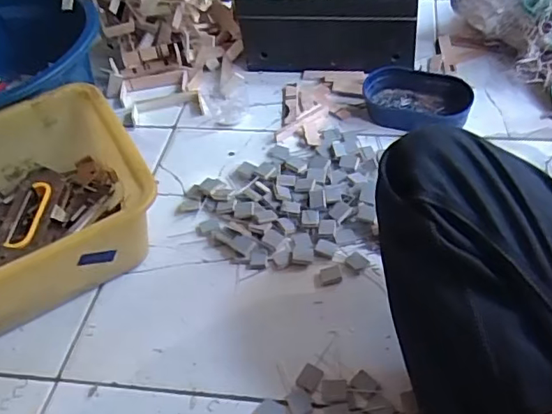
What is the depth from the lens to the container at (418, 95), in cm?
80.9
